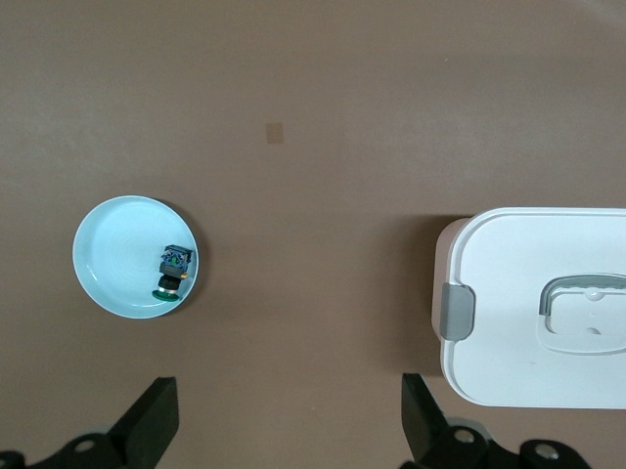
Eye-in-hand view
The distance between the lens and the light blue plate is 56.8 centimeters.
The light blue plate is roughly 18.4 centimeters across.
